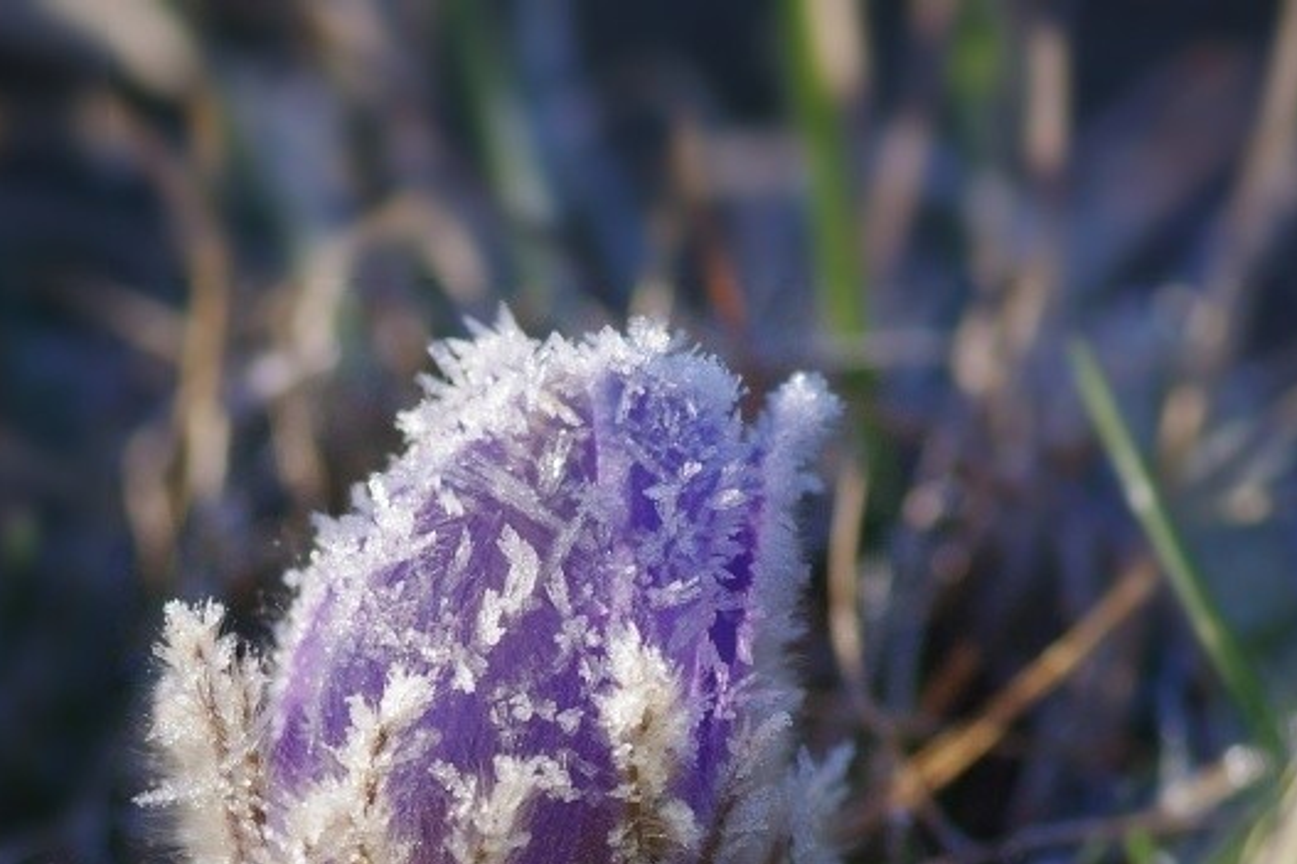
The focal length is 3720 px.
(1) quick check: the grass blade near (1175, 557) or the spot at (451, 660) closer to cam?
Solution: spot at (451, 660)
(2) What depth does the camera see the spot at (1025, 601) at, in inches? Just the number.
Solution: 8.5
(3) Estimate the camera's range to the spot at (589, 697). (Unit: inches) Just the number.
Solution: 5.9
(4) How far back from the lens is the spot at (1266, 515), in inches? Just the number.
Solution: 8.6
